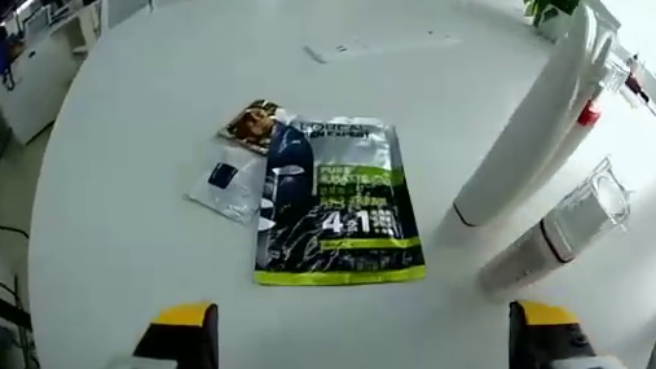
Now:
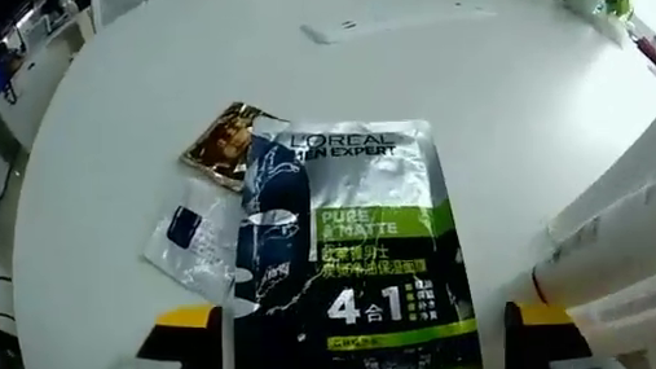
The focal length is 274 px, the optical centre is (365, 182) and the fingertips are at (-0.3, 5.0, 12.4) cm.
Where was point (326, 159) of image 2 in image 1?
[324, 138]
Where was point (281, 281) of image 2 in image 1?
[291, 208]
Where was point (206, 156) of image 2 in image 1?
[238, 132]
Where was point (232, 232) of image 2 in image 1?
[259, 178]
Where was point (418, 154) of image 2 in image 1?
[384, 138]
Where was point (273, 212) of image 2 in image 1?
[288, 167]
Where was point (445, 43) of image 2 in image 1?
[415, 65]
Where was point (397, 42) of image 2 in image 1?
[378, 63]
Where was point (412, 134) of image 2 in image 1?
[381, 126]
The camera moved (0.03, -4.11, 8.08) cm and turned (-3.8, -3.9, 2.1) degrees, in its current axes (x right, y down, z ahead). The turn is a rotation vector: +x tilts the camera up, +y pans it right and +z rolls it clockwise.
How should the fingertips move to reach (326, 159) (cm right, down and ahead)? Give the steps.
In image 1: (324, 138)
Lens distortion: small
Without the rotation = (324, 138) rotated by (3.8, 3.9, -2.1) degrees = (341, 121)
Disparity in y = 121 - 159 = -38 px
Pixels from centre = 121 - 182 = -61 px
Depth = (focal length * move down - pixels from centre * move ahead) / disparity = (274 * (-4.11) - (-61) * 8.08) / (-38) = (-1126.14 - (-492.88)) / (-38) = -633.26 / (-38) = 16.7 cm
Right of the camera = (x - centre x) * depth / focal length = (326 - 365) * 16.7 / 274 = -2.4 cm
Down from the camera = (y - centre y) * depth / focal length = (159 - 182) * 16.7 / 274 = -1.4 cm
Offset = (right, down, depth) - fingertips = (-2.4, -1.4, 16.7) - (-0.3, 5.0, 12.4) = (-2.1, -6.4, 4.3) cm
Between the fingers? no
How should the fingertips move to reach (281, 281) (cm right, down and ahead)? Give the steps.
In image 1: (291, 208)
Lens distortion: too large to triangulate
Estimated depth ~ 12.1 cm
Right of the camera ~ -4.1 cm
Down from the camera ~ 4.7 cm
Offset = (right, down, depth) - fingertips = (-4.1, 4.7, 12.1) - (-0.3, 5.0, 12.4) = (-3.8, -0.3, -0.3) cm
Between the fingers? maybe
